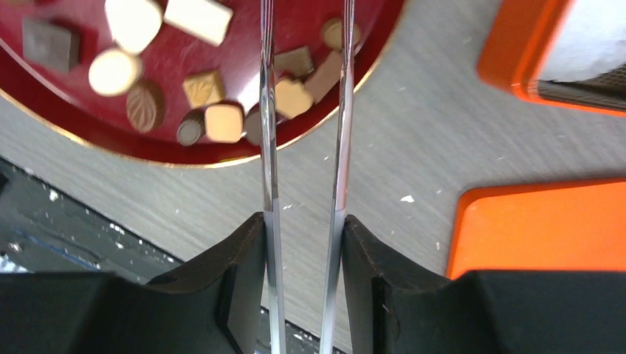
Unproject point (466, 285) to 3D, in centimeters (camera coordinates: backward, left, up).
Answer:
(-3.7, -1.8, -1.2)

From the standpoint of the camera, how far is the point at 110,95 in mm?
231

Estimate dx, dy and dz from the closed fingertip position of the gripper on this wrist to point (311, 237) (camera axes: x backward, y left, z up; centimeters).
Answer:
(-15.2, -0.6, -3.5)

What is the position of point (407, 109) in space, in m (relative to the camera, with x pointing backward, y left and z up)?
(-0.244, -0.076, 0.055)

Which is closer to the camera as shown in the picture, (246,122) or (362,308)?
(362,308)

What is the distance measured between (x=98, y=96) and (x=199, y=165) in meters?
0.089

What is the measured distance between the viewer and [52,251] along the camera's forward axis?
30.1 cm

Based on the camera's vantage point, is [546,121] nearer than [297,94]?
No

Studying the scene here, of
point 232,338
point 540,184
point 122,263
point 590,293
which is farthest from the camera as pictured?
point 122,263

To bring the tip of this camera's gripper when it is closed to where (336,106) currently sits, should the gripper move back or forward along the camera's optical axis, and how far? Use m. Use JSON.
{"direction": "forward", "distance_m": 0.064}

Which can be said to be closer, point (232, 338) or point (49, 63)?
point (232, 338)

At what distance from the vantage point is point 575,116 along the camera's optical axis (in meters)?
0.248

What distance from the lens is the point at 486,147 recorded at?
0.852 feet

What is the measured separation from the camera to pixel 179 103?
23.6 centimetres

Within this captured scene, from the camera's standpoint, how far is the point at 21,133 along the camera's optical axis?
0.250 meters

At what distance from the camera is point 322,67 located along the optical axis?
0.207 metres

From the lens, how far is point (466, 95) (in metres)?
0.239

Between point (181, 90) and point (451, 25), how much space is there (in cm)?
19.5

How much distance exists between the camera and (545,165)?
268mm

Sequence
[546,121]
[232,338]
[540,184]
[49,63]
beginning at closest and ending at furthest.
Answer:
[232,338] < [49,63] < [546,121] < [540,184]

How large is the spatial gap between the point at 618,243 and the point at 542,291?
0.391 m

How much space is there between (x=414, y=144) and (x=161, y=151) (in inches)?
7.79

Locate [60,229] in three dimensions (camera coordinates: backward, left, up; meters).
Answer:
(-0.293, 0.230, -0.045)

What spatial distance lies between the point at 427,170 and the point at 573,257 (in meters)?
0.189

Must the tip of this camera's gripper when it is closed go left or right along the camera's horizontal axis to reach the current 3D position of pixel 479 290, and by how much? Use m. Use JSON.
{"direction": "right", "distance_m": 0.021}

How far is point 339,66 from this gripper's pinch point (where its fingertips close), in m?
0.110

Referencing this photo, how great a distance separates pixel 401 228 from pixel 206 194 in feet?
0.589
